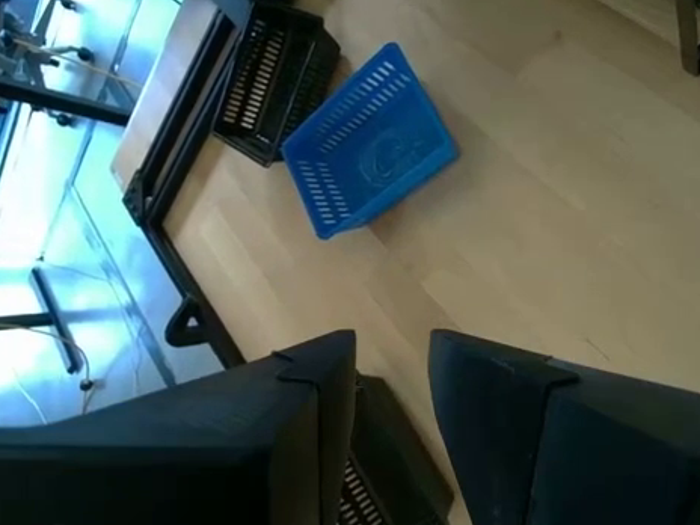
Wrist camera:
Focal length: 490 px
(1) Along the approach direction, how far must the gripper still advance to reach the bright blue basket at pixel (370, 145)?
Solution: Approximately 17 inches
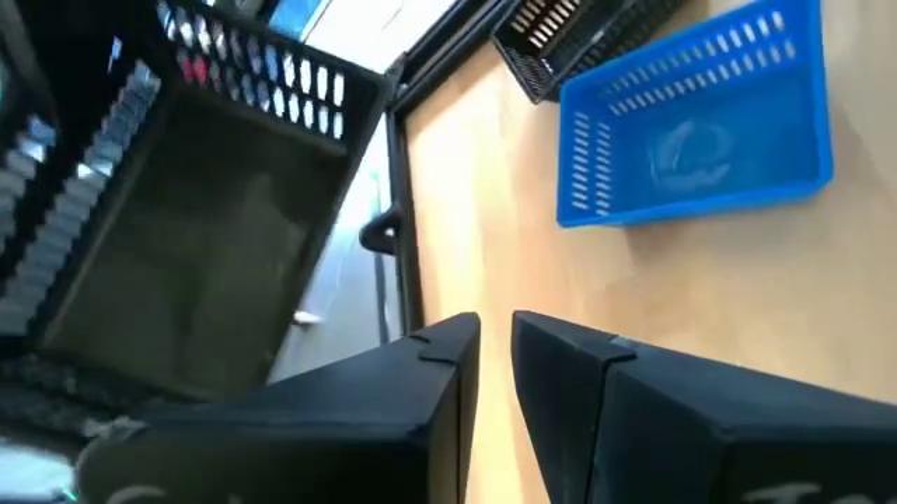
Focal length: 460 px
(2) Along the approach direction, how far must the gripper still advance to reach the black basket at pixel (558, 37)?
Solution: Approximately 16 inches
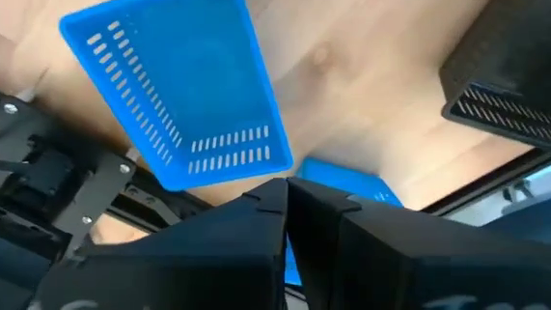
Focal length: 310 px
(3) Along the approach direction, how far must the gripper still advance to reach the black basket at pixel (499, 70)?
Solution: Approximately 6 inches
